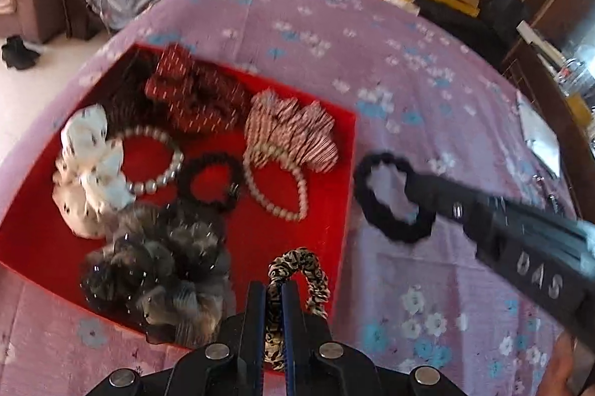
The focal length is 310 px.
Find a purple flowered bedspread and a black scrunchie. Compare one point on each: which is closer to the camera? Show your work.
Purple flowered bedspread: pixel (314, 24), depth ≈ 41.2 cm
Black scrunchie: pixel (191, 168), depth ≈ 23.8 cm
Depths: 23.8 < 41.2
Closer to the camera: black scrunchie
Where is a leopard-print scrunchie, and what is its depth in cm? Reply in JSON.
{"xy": [302, 261], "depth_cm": 14.5}
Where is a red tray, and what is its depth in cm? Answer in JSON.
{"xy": [32, 243], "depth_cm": 17.4}
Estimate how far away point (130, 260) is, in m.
0.147
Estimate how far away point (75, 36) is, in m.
1.269
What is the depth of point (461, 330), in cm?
24.5
